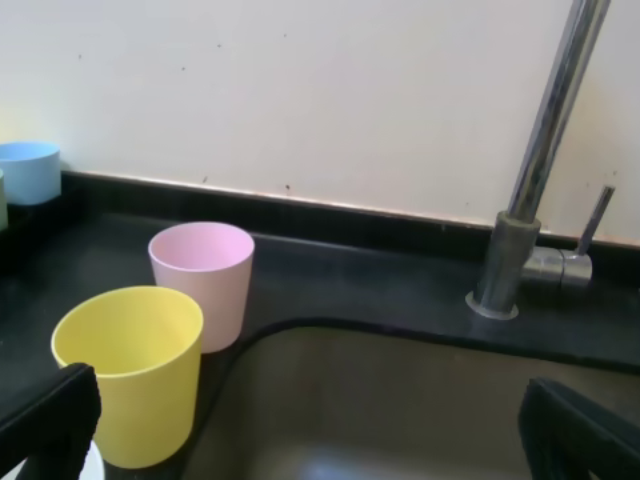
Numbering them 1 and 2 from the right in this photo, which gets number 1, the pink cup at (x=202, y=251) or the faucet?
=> the faucet
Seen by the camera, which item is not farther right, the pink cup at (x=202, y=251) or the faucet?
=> the pink cup
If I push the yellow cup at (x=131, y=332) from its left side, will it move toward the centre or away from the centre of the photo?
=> toward the centre
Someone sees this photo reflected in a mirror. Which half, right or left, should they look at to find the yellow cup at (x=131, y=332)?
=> right
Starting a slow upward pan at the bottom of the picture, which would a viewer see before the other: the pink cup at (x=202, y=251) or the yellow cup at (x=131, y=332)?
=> the yellow cup
